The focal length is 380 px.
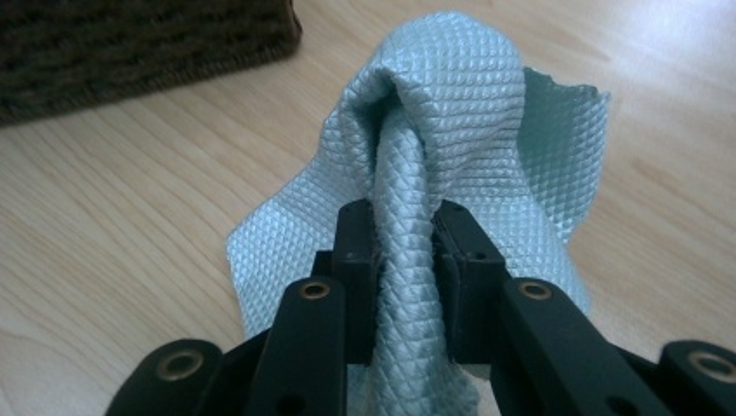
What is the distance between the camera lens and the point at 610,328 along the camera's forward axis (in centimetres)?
14.8

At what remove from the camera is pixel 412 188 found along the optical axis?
0.084 meters

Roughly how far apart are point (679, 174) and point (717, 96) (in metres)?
0.056

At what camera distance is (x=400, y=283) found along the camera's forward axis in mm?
78

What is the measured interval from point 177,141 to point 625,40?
0.806 ft

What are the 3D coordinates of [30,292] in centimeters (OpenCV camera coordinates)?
(-13.9, 3.5, 15.5)

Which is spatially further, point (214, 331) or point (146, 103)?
point (146, 103)

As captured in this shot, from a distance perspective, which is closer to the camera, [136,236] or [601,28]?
[136,236]

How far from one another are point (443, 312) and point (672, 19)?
246mm

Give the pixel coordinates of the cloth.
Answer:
(460, 111)

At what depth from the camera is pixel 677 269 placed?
158 millimetres

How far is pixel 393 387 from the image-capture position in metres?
0.075

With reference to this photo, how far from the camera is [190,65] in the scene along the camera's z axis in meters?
0.194

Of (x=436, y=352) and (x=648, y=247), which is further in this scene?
(x=648, y=247)

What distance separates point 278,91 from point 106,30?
0.254 feet

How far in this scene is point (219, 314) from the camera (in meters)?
0.151

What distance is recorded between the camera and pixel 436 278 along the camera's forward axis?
8.2cm

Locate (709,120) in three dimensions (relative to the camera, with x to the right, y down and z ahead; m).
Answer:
(0.170, -0.043, 0.187)
